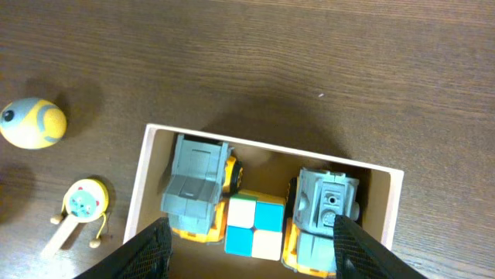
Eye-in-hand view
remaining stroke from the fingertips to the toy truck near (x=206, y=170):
0.120 meters
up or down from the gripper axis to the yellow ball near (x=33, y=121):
down
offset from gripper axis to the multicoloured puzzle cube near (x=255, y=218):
right 0.009 meters, then down 0.089 meters
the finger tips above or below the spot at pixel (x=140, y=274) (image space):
above
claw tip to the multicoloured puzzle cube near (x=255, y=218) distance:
0.138 meters
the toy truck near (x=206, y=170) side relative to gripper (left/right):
left
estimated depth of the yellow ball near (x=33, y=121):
0.267 meters
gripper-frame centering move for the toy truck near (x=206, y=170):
left 0.035 meters, then down 0.047 meters
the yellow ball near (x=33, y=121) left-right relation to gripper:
left
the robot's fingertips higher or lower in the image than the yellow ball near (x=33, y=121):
lower
